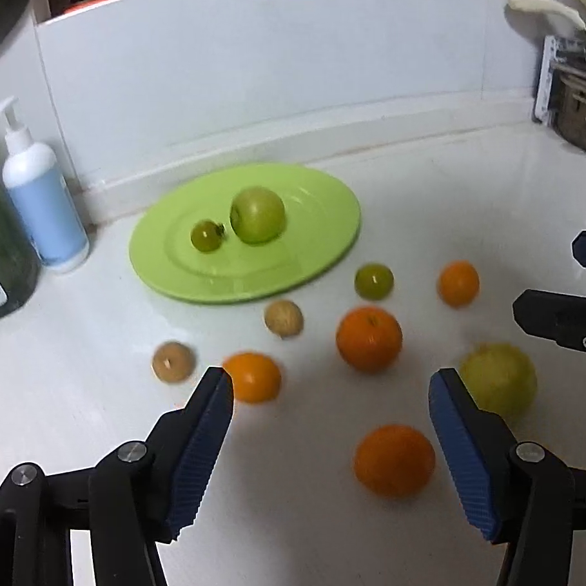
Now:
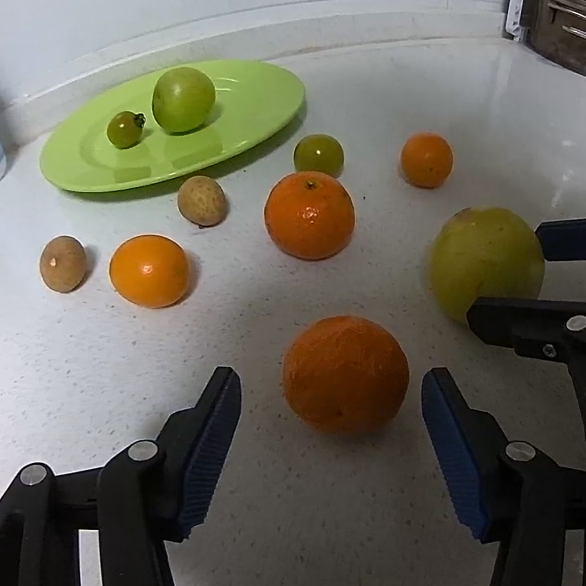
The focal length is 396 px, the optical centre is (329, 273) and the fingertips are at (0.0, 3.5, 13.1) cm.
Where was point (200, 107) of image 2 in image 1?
[274, 225]
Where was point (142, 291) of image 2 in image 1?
[247, 394]
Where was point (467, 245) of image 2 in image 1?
[484, 373]
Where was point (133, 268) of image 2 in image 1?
[239, 376]
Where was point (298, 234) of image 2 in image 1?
[362, 355]
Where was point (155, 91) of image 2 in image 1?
[232, 205]
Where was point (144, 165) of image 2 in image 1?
[227, 274]
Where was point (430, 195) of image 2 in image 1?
[463, 313]
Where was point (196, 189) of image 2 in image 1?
[281, 312]
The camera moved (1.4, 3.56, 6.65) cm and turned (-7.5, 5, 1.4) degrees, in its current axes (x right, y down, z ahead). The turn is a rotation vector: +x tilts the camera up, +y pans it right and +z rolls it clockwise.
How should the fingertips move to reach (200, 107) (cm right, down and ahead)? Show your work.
Same point in image 1: (274, 225)
Lens distortion: too large to triangulate
Depth ≈ 25.6 cm
Right of the camera ≈ -9.3 cm
Down from the camera ≈ -11.9 cm
Offset = (right, down, depth) − fingertips = (-9.3, -11.9, 25.6) − (0.0, 3.5, 13.1) = (-9.3, -15.4, 12.5) cm
If I closed now, would that point be between the fingertips? no
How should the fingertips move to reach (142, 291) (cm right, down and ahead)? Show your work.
Same point in image 1: (247, 394)
Lens distortion: too large to triangulate
Depth ≈ 15.5 cm
Right of the camera ≈ -8.0 cm
Down from the camera ≈ 0.7 cm
Offset = (right, down, depth) − fingertips = (-8.0, 0.7, 15.5) − (0.0, 3.5, 13.1) = (-8.0, -2.8, 2.4) cm
If I closed now, would that point be between the fingertips? no
